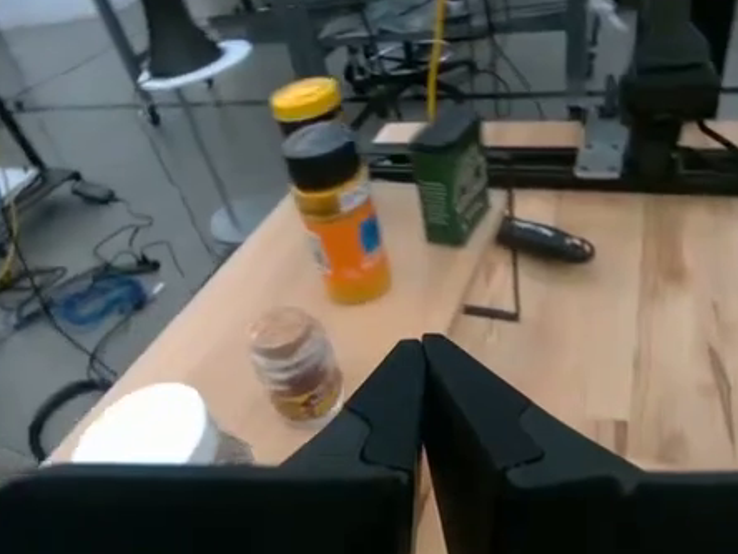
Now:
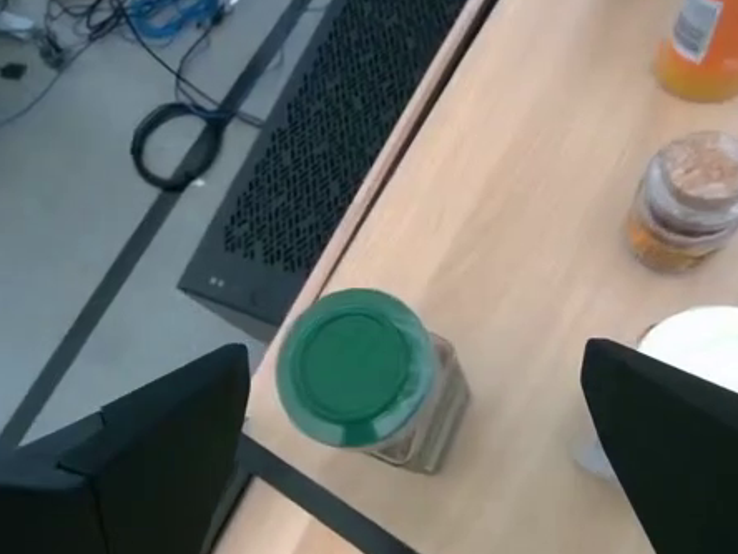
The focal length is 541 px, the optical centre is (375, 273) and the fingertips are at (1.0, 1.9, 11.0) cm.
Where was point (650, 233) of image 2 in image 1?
[275, 392]
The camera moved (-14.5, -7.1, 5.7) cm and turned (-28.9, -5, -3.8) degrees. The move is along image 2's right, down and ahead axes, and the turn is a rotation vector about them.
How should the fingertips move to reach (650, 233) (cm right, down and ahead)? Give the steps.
In image 1: (275, 392)
Lens distortion: small
Corrected for the turn = (275, 392) rotated by (28.9, 5, 3.8) degrees = (324, 108)
Parallax in x = 324 - 650 = -326 px
Pixels from centre = 324 - 375 = -51 px
Depth = (focal length * move right - pixels from centre * move ahead) / parallax = (541 * (-14.5) - (-51) * 5.7) / (-326) = (-7844.5 - (-290.7)) / (-326) = -7553.8 / (-326) = 23.2 cm
Right of the camera = (x - centre x) * depth / focal length = (650 - 375) * 23.2 / 541 = 11.8 cm
Down from the camera = (y - centre y) * depth / focal length = (233 - 273) * 23.2 / 541 = -1.7 cm
From the fingertips = (right, down, depth) - fingertips = (11.8, -1.7, 23.2) - (1.0, 1.9, 11.0) = (10.8, -3.6, 12.2) cm
Between the fingers? no
